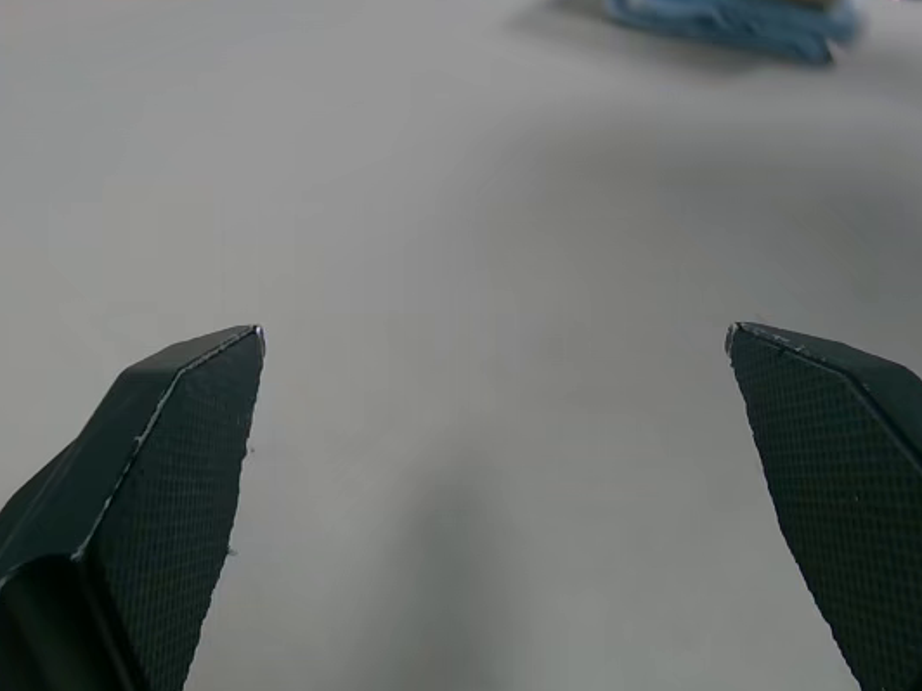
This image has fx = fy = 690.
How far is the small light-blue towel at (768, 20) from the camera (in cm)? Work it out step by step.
True size ~ 15.8 cm
Edges: (608, 12), (859, 26)
Size in pixels = sqrt((859 - 608)**2 + (26 - 12)**2) = 251 px
Distance = focal length * true size / size in pixels = 690 * 15.8 / 251 = 43.4 cm
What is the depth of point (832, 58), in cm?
44.2
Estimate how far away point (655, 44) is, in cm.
44.5
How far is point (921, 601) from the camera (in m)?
0.062
